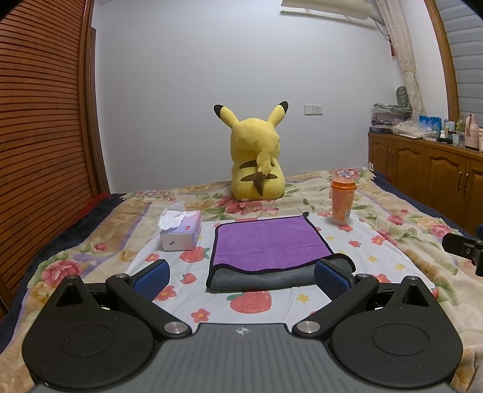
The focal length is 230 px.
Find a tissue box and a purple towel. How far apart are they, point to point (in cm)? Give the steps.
Tissue box: at (181, 238), depth ≈ 57.0 cm
Purple towel: at (280, 245), depth ≈ 57.2 cm
Gap in the image plane ≈ 25.9 cm
Depth gap = 57.2 − 57.0 = 0.2 cm
Total distance = √(gap in the image plane² + depth gap²) = √(25.9² + 0.2²) = 25.9 cm
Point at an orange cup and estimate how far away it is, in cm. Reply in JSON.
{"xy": [343, 187], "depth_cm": 61.5}
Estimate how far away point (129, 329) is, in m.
0.05
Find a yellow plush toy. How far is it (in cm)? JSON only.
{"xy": [257, 176], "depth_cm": 90.0}
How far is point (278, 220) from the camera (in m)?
0.72
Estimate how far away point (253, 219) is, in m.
0.75
